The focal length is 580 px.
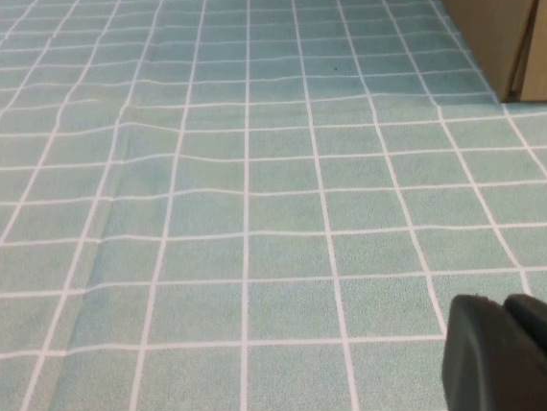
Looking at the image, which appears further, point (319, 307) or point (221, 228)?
point (221, 228)

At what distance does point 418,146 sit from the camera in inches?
15.45

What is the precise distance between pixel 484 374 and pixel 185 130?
1.153 feet

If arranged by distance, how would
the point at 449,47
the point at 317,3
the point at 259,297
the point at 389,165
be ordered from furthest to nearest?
the point at 317,3 > the point at 449,47 > the point at 389,165 > the point at 259,297

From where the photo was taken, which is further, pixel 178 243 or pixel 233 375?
pixel 178 243

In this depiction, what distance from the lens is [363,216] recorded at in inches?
13.28

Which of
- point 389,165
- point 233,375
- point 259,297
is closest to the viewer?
point 233,375

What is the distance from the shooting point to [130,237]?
0.328 meters

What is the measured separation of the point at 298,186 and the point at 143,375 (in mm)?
154

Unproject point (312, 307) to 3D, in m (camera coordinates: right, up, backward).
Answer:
(0.019, -0.050, -0.285)

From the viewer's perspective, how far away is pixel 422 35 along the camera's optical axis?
1.736 feet

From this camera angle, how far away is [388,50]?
508 mm

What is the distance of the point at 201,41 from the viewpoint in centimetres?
53.3

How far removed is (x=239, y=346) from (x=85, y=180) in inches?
6.62

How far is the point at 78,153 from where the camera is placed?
396 mm

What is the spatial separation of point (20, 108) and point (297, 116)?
8.29 inches

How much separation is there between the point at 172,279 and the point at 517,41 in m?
0.282

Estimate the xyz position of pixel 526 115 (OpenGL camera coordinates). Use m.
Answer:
(0.179, 0.064, -0.418)

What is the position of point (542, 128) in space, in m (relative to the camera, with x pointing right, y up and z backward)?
(0.185, 0.053, -0.405)

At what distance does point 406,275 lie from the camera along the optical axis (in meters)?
0.300

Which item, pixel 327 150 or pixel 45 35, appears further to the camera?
pixel 45 35

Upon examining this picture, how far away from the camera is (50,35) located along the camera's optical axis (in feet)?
1.812

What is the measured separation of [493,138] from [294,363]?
226 mm
